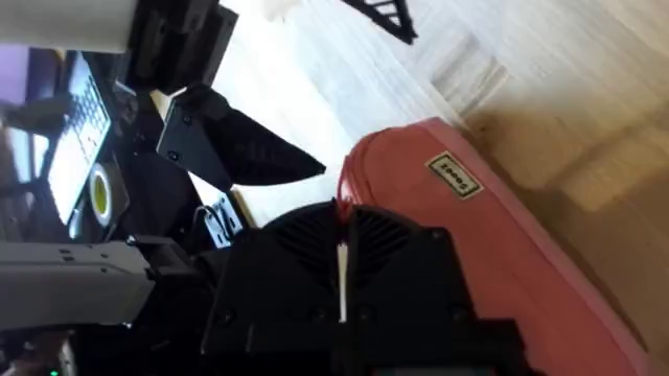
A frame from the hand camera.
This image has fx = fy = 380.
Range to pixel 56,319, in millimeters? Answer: roughly 296 mm
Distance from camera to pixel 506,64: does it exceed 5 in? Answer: yep
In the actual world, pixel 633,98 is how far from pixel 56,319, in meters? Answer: roughly 0.430 m
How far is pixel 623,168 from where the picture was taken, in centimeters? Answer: roughly 23.3 cm
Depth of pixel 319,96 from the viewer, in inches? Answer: roughly 15.4 in
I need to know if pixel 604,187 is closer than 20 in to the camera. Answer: yep
